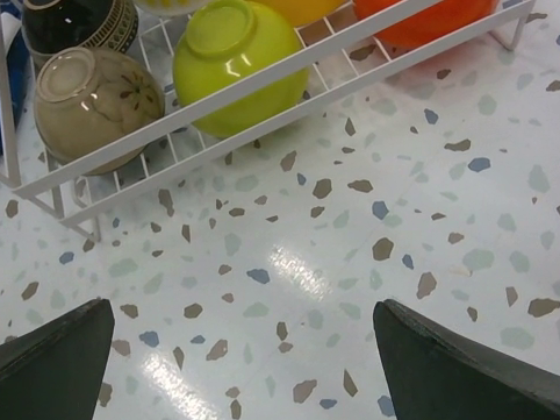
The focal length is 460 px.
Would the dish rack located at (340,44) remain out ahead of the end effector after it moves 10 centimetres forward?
yes
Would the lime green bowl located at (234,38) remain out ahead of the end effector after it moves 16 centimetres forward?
yes
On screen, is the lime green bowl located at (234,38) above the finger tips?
yes
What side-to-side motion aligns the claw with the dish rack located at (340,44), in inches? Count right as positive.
2.5
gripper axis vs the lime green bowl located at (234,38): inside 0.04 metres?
yes
